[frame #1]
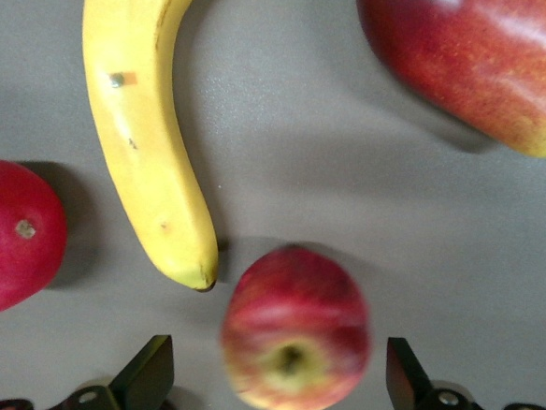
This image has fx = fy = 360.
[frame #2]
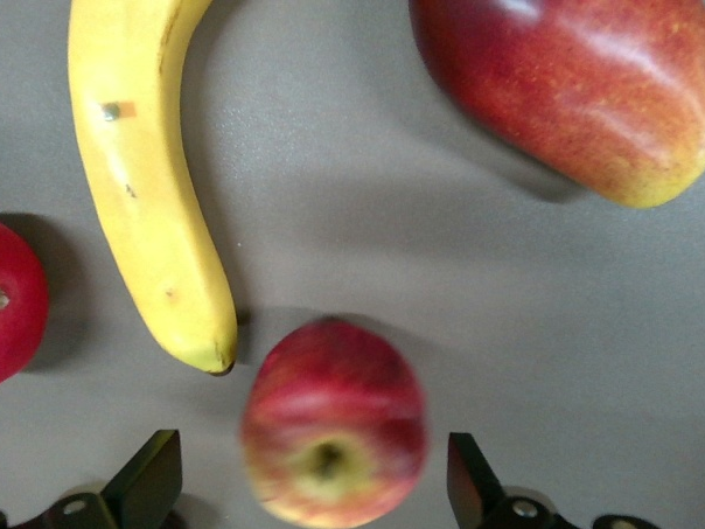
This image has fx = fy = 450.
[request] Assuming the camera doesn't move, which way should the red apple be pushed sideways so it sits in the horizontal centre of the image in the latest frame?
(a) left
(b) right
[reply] b
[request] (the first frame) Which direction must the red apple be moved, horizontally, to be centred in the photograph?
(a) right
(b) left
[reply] a
